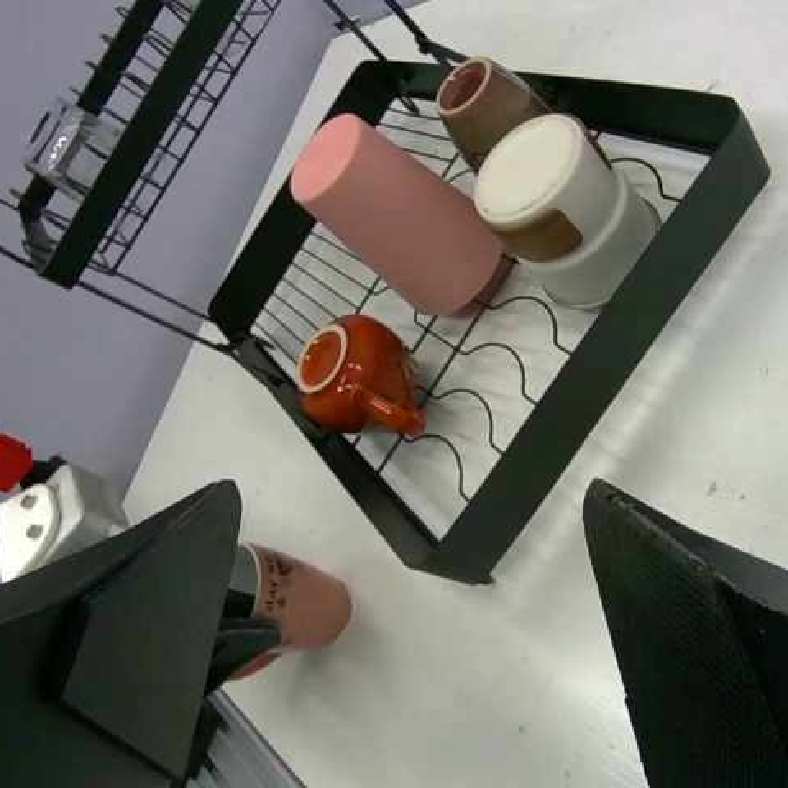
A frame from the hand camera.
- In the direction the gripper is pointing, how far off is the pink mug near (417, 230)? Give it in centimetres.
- 25.6cm
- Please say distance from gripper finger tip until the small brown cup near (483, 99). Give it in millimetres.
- 302mm
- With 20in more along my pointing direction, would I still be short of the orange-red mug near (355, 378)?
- no
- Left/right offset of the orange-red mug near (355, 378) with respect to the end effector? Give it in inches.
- left by 1.4in
